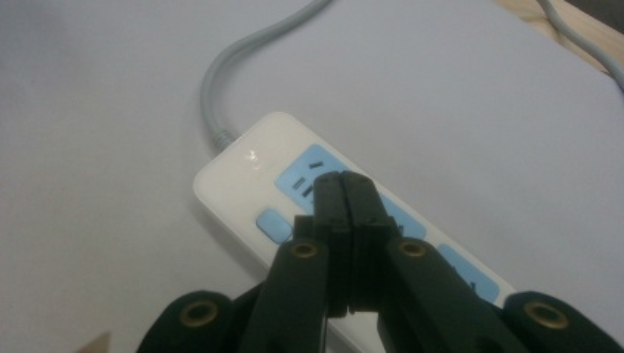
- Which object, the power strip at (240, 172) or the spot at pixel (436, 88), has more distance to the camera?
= spot at pixel (436, 88)
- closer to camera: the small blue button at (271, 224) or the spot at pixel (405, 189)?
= small blue button at (271, 224)
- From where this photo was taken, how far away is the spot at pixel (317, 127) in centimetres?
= 22
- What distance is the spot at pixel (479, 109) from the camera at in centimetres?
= 24
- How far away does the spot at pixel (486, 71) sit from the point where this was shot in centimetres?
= 25
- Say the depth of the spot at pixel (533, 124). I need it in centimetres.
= 23
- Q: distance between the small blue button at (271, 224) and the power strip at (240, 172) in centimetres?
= 3
